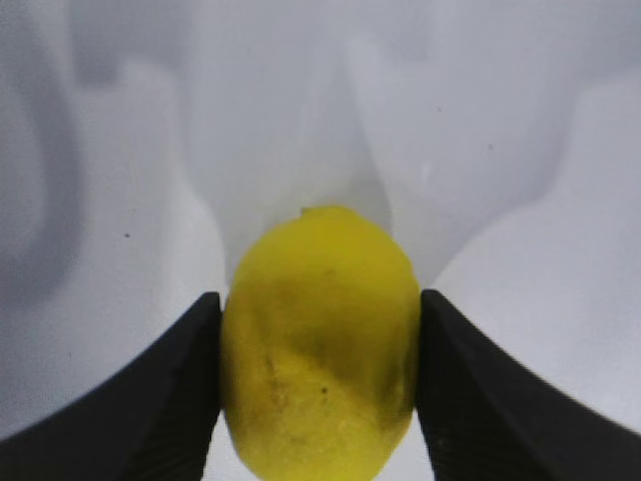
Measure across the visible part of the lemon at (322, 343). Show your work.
Physical size ≈ 4.3 cm
Opposite edges: (221, 343), (418, 343)
Size in the image = 418 - 221 = 197 px
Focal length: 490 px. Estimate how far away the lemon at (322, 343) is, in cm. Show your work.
Distance = focal length * physical size / size in the image = 490 * 4.3 / 197 = 10.7 cm
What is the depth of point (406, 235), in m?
0.14
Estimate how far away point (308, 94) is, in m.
0.12
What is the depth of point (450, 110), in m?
0.13
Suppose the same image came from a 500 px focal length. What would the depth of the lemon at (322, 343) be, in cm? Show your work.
Distance = focal length * physical size / size in the image = 500 * 4.3 / 197 = 10.9 cm
